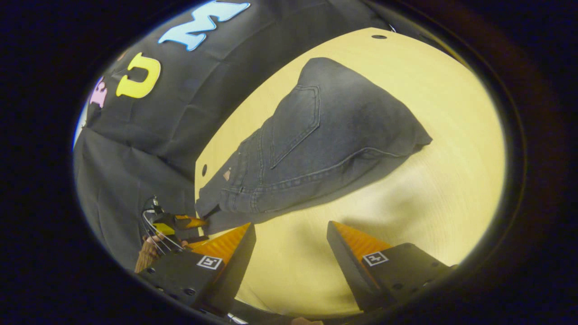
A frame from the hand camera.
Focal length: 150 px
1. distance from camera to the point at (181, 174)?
72.6 cm
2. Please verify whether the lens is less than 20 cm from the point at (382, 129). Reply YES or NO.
YES
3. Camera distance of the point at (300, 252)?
16.8 cm
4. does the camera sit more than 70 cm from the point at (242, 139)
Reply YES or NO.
NO
